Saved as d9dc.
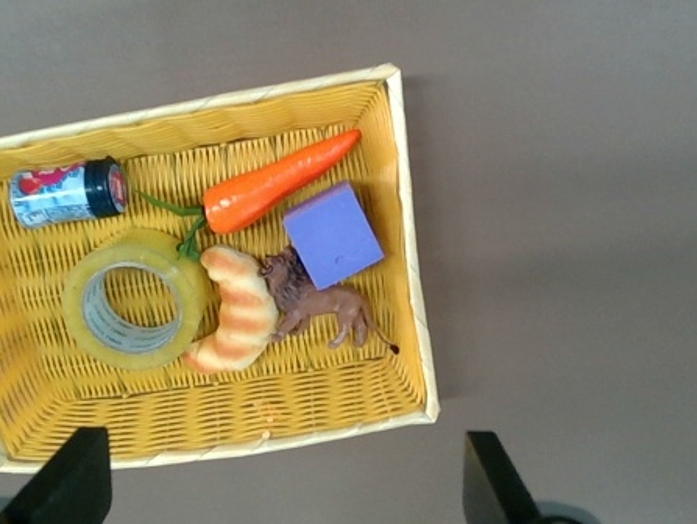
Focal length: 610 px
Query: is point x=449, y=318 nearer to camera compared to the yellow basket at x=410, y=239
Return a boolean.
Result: false
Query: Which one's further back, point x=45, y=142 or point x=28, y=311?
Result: point x=28, y=311
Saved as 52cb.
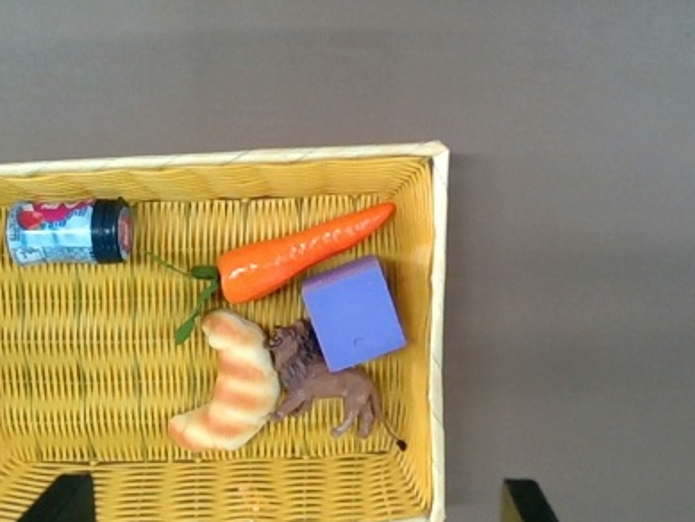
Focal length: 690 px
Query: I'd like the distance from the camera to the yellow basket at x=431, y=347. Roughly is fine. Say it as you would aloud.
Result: fifty centimetres
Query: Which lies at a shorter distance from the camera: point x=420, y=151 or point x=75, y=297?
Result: point x=420, y=151
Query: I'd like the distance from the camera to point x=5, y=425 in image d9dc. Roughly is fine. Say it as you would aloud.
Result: fifty-three centimetres
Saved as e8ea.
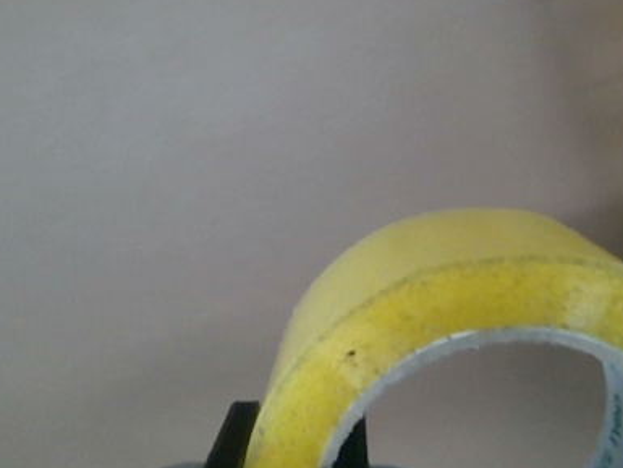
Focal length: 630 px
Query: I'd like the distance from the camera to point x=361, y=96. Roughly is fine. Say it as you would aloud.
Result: thirty-three centimetres
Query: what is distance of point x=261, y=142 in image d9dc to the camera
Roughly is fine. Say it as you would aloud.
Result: fifty centimetres
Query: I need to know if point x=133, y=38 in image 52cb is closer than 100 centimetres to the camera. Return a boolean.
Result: true
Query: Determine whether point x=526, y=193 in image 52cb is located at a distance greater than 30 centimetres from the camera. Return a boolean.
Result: true
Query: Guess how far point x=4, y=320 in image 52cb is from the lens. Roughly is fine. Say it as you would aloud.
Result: fifty-five centimetres
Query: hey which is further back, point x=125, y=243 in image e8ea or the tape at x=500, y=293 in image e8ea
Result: point x=125, y=243 in image e8ea
